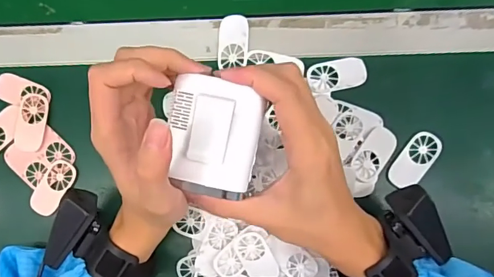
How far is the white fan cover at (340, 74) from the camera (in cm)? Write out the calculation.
Opposite edges: (308, 83), (365, 66)
Real size ≈ 5.7 cm
Size in pixels = √((365 − 308)² + (83 − 66)²) = 59 px
Focal length ≈ 430 px
Depth = focal length × real size / size in pixels = 430 × 5.7 / 59 = 41.5 cm
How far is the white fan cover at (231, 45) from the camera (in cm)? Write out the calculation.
Opposite edges: (234, 15), (232, 68)
Real size ≈ 5.2 cm
Size in pixels = √((234 − 232)² + (68 − 15)²) = 53 px
Depth = focal length × real size / size in pixels = 430 × 5.2 / 53 = 42.2 cm
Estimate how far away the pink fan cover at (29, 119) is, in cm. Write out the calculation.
Opposite edges: (36, 93), (26, 152)
Real size ≈ 6.0 cm
Size in pixels = √((36 − 26)² + (152 − 93)²) = 60 px
Depth = focal length × real size / size in pixels = 430 × 6.0 / 60 = 43.0 cm
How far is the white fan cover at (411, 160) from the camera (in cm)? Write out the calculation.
Opposite edges: (434, 134), (394, 186)
Real size ≈ 6.2 cm
Size in pixels = √((434 − 394)² + (186 − 134)²) = 66 px
Depth = focal length × real size / size in pixels = 430 × 6.2 / 66 = 40.4 cm
